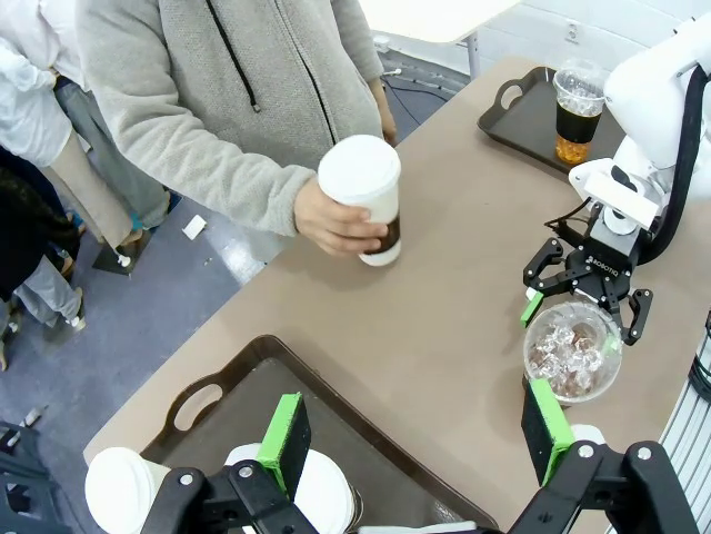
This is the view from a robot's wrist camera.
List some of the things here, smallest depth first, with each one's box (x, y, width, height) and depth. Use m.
clear plastic cup: [523, 301, 99, 105], 0.308 m
brown serving tray: [142, 336, 355, 192], 0.406 m
clear plastic cup: [553, 59, 54, 106], 0.499 m
brown serving tray: [478, 67, 146, 110], 0.679 m

